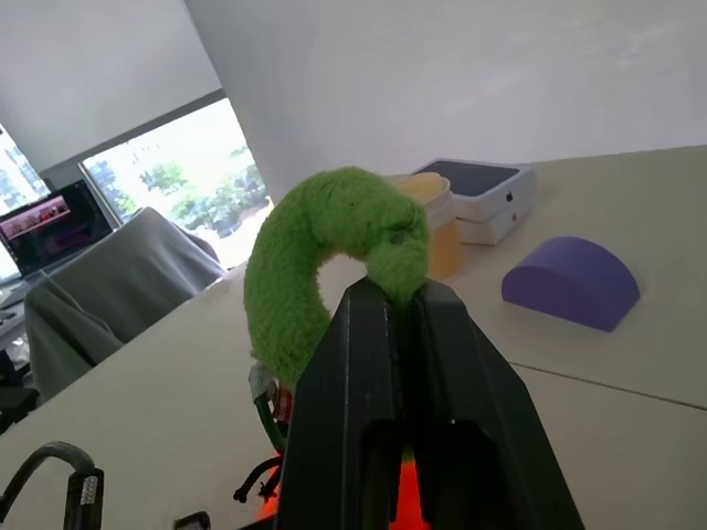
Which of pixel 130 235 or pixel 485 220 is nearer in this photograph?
pixel 485 220

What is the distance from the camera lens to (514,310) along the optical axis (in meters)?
0.381

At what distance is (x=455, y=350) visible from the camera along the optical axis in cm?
6.8

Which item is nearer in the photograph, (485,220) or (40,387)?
(485,220)

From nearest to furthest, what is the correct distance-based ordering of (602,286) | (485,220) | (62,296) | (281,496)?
(281,496)
(602,286)
(485,220)
(62,296)

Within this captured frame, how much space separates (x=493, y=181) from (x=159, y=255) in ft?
2.561

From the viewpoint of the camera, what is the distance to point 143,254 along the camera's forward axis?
0.983 meters

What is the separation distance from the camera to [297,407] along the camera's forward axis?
0.205ft

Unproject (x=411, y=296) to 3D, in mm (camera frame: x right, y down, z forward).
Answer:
(13, 6, 87)

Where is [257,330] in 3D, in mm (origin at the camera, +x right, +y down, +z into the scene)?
(-20, 15, 99)

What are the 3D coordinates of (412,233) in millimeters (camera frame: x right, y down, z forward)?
(14, -6, 93)

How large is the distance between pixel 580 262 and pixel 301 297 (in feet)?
0.999

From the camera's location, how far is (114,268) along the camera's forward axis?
3.091 feet

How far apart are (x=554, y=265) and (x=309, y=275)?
0.287 meters

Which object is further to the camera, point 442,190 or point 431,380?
point 442,190

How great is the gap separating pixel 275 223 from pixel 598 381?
0.891 ft

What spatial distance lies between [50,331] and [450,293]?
1002 millimetres

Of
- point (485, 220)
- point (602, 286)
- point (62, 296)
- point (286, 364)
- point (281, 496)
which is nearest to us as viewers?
point (281, 496)

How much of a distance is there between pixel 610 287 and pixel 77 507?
0.350 m

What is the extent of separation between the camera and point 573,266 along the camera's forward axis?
33.3 cm

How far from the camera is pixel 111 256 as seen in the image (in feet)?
3.105

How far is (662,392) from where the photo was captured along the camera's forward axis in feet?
0.858

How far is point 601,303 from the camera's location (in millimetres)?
321
